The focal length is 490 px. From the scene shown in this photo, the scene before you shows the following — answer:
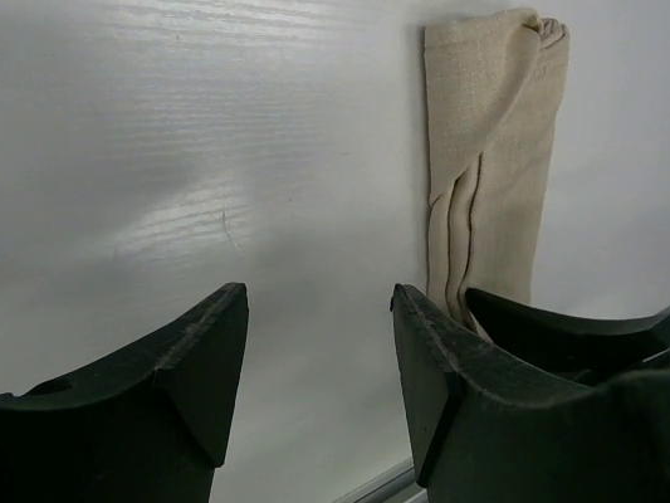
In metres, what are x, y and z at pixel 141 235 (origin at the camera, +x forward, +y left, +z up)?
(0.180, 0.071, 0.006)

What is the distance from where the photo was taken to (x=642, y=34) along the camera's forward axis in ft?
1.164

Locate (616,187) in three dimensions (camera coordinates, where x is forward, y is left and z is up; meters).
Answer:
(0.408, -0.237, 0.054)

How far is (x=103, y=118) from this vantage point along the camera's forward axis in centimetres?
15.9

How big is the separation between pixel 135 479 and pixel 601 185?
410 millimetres

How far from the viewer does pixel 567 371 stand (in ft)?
0.803

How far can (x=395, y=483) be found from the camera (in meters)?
0.335

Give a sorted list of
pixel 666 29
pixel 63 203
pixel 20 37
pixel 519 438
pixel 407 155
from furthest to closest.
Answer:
pixel 666 29 > pixel 407 155 > pixel 63 203 > pixel 20 37 > pixel 519 438

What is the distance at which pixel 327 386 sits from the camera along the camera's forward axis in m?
0.266

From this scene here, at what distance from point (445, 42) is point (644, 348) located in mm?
158

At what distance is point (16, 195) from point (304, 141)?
0.352 ft

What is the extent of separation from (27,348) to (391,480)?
25.0 centimetres

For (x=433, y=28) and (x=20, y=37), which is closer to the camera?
(x=20, y=37)

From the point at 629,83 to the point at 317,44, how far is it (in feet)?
0.950

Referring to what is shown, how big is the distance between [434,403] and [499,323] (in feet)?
0.686

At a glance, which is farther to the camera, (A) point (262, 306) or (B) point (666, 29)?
(B) point (666, 29)

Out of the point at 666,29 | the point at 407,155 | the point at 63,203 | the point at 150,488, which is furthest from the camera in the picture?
the point at 666,29

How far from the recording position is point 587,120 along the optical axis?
1.131 ft

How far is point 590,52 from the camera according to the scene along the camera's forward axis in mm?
320

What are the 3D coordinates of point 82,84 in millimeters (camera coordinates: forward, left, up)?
(152, 79, 52)

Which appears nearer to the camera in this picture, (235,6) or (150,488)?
(150,488)

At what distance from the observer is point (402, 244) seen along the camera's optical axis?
267mm

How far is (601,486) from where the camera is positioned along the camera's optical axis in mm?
39
